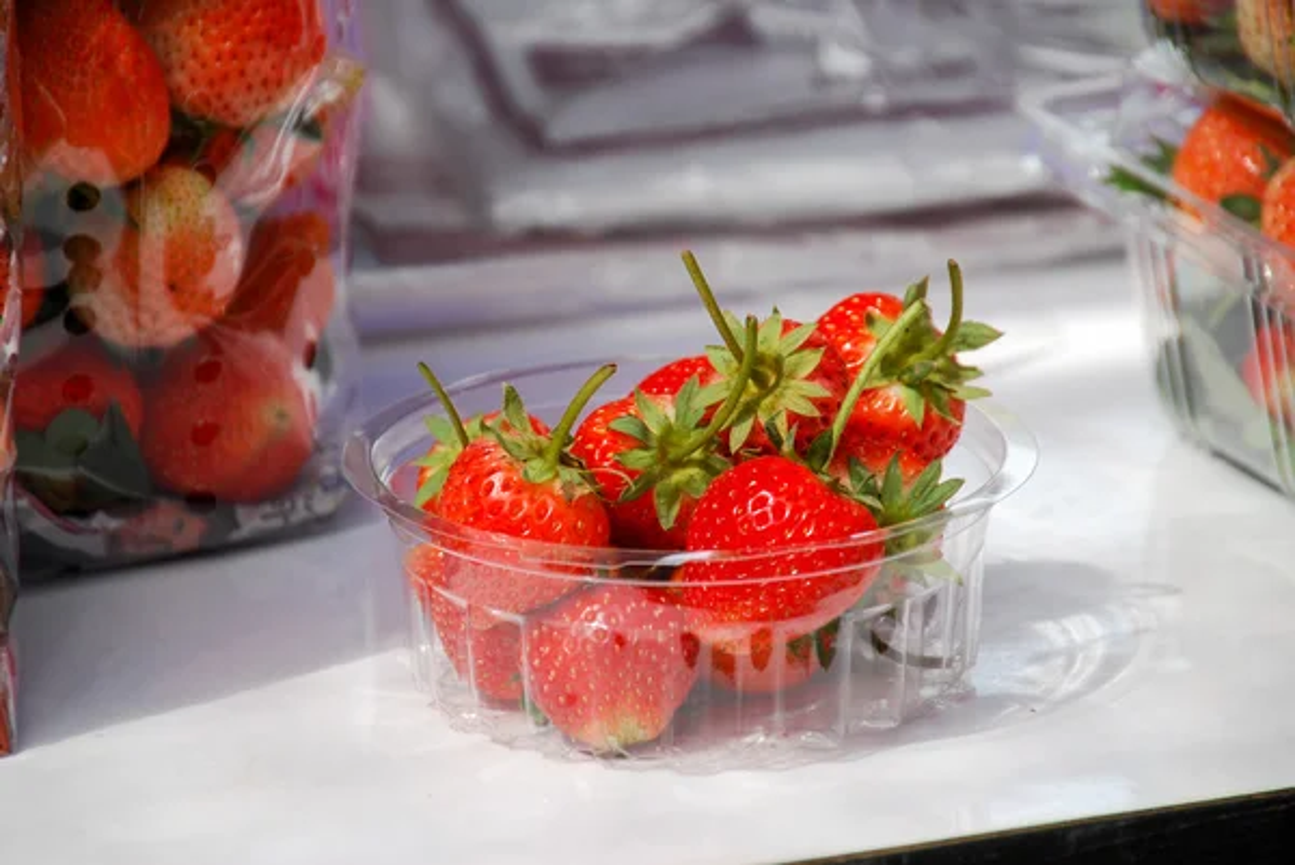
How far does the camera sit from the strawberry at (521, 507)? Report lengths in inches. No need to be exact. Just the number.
22
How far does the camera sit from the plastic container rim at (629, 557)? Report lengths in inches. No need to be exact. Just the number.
21
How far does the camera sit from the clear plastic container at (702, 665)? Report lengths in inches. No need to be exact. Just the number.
22
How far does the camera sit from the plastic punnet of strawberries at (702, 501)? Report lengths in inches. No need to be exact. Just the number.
22
